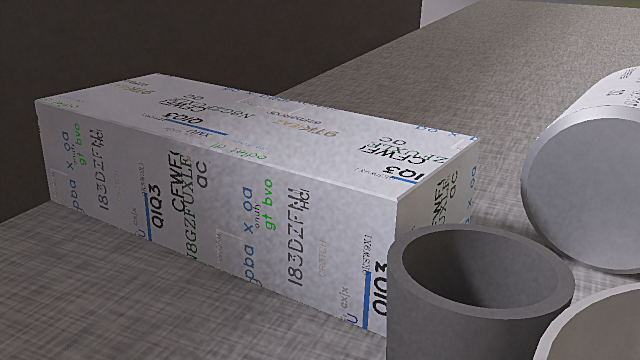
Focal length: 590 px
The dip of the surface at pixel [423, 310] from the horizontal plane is 87 deg.
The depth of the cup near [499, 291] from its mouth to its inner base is 1.6 inches.
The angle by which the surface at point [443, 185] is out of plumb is 0 deg.
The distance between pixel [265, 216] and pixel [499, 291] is 3.5 inches.
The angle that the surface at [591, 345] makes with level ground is 73 deg.
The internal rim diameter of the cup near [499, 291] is 1.8 inches.
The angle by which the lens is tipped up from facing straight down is 67 deg.
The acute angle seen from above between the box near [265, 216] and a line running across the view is 34 deg.
